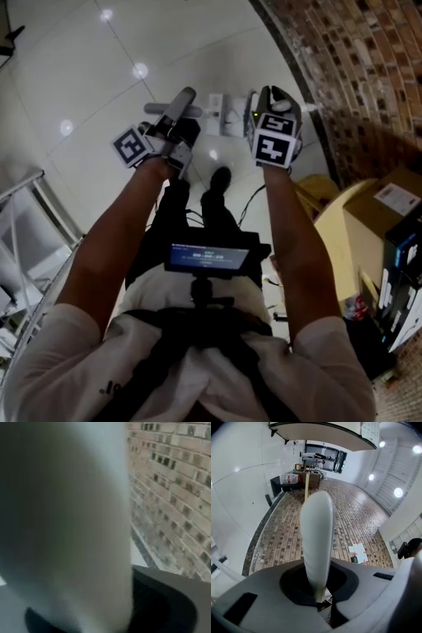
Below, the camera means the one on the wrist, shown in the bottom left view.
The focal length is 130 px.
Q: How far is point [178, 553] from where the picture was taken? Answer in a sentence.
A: The distance between the lens and point [178, 553] is 68.5 centimeters.
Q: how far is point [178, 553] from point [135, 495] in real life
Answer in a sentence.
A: The distance separating point [135, 495] and point [178, 553] is roughly 57.2 centimeters.
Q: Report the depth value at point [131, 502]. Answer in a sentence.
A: The distance from the camera to point [131, 502] is 113.0 centimeters.
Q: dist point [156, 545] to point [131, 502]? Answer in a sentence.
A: The distance of point [156, 545] from point [131, 502] is about 43.8 centimeters.
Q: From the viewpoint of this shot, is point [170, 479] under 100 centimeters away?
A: yep
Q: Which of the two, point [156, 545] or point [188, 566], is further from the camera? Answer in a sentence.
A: Of point [156, 545] and point [188, 566], the one sitting further away is point [156, 545].
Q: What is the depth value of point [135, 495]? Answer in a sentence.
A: From the viewpoint of this photo, point [135, 495] is 104.9 centimeters away.
